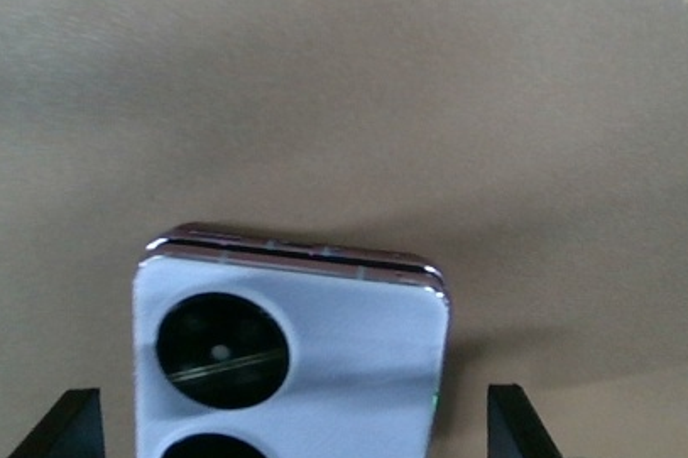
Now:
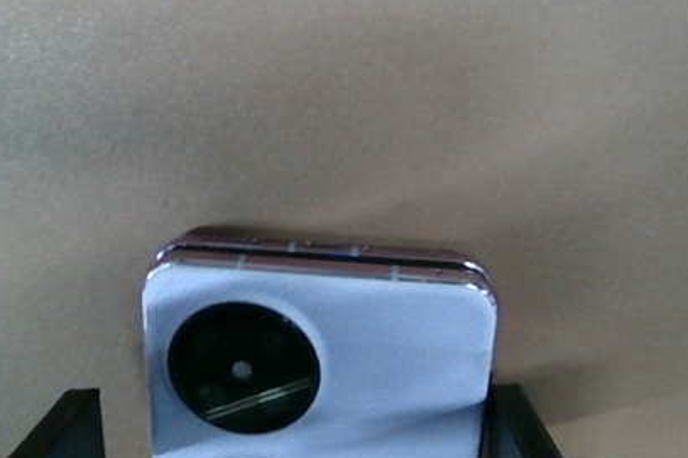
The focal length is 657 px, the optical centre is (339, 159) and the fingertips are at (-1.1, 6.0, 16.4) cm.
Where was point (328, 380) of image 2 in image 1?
[297, 364]
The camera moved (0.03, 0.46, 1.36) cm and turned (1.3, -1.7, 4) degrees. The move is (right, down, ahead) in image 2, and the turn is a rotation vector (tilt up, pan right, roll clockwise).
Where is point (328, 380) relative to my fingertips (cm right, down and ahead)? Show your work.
Same point in image 1: (297, 364)
Lens distortion: small
Corrected for the turn = (297, 364) rotated by (-1.3, 1.7, -4) degrees = (331, 382)
Shift in x = 331 - 328 = 3 px, too small to triangulate
Estimated depth ~ 13.7 cm
Right of the camera = (x - centre x) * depth / focal length = (328 - 339) * 13.7 / 657 = -0.2 cm
Down from the camera = (y - centre y) * depth / focal length = (380 - 159) * 13.7 / 657 = 4.6 cm
From the fingertips = (right, down, depth) - fingertips = (-0.2, 4.6, 13.7) - (-1.1, 6.0, 16.4) = (0.9, -1.4, -2.7) cm
Between the fingers? maybe
